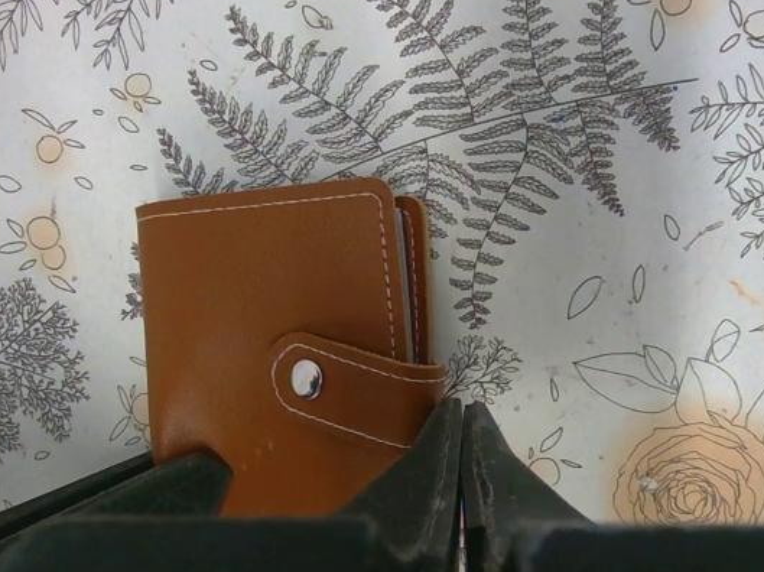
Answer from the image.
* **the wallet at (296,379) depth along approach from fingertips:** 0.007 meters
* **the wallet at (296,379) left/right of gripper:** Left
